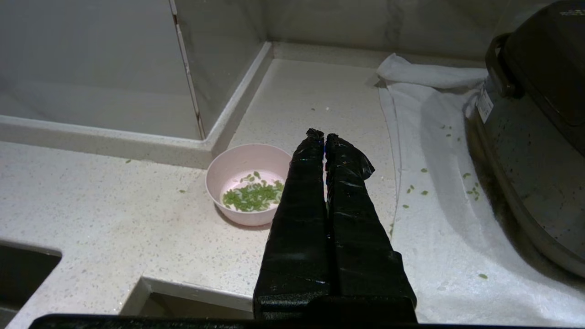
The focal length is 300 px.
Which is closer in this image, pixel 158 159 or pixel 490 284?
pixel 490 284

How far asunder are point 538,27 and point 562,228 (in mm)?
235

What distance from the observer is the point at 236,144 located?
49.2 centimetres

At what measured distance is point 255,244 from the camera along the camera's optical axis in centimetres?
36.2

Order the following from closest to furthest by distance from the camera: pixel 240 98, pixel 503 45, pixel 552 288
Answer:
1. pixel 552 288
2. pixel 503 45
3. pixel 240 98

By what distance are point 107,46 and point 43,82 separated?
137 millimetres

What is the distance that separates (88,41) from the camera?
1.153 feet

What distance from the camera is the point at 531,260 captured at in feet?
1.133

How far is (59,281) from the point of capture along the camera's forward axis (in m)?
0.321

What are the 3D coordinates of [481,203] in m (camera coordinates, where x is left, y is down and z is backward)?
(-0.256, 0.045, -0.407)

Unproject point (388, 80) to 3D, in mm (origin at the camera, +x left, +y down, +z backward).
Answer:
(-197, -188, -620)

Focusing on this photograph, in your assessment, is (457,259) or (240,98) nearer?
(457,259)

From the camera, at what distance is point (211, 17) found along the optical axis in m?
0.399

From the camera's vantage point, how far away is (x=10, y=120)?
1.494ft

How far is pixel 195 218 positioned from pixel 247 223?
0.239ft

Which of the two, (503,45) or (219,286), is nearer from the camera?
(219,286)

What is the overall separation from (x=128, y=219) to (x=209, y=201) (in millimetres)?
103

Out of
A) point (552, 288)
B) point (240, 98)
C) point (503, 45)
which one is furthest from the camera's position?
point (240, 98)

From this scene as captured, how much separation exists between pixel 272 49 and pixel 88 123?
17.10 inches

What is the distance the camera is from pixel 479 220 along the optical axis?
38.7 cm

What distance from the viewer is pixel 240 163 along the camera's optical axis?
422 mm

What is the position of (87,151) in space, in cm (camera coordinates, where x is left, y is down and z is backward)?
(32.4, -3.1, -46.2)

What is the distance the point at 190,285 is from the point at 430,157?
39.0cm
